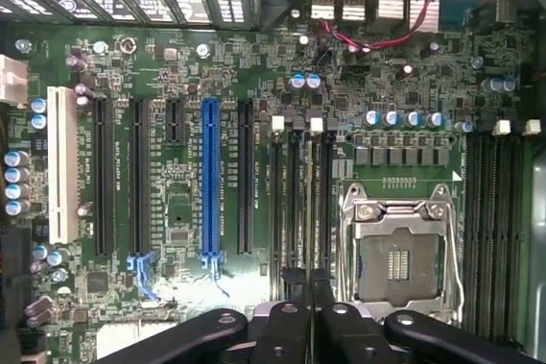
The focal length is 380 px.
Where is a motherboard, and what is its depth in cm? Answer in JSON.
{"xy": [199, 168], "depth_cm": 22.4}
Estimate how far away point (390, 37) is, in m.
0.231
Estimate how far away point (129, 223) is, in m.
0.220
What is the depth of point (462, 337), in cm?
9.2
